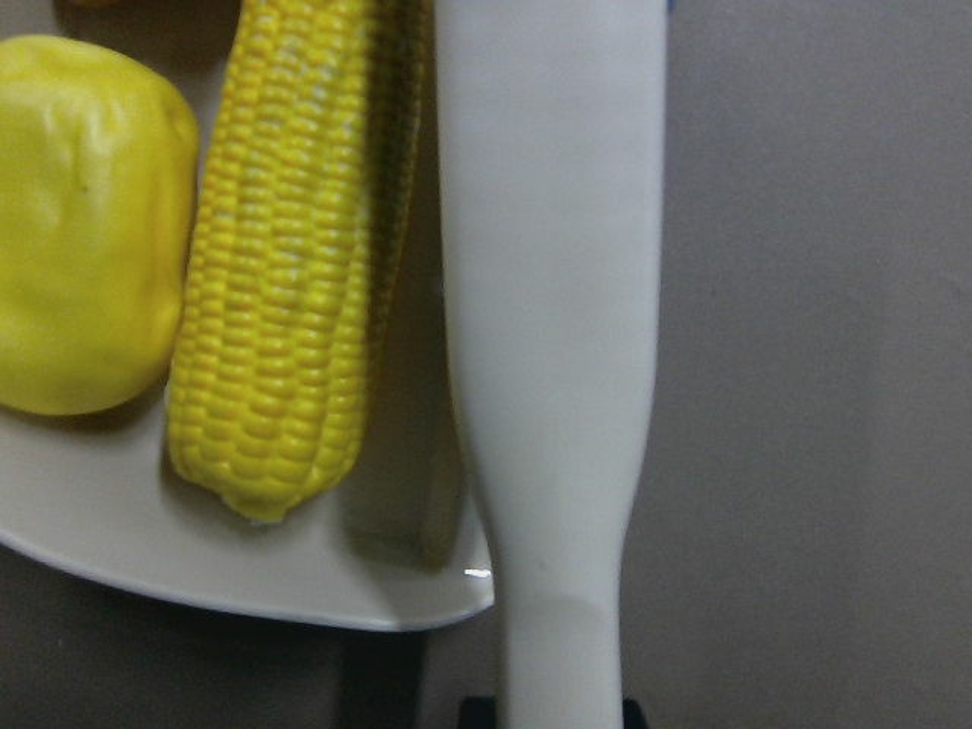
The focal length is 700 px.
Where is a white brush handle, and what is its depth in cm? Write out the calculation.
Pixel: (552, 84)
Endpoints: (450, 364), (653, 364)
Apparent size = 653 − 450 = 203 px
Actual size ≈ 3.7 cm
Distance = focal length × actual size / apparent size = 700 × 3.7 / 203 = 12.8 cm
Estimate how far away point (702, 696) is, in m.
0.231
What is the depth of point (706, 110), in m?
0.212
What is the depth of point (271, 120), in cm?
16.8
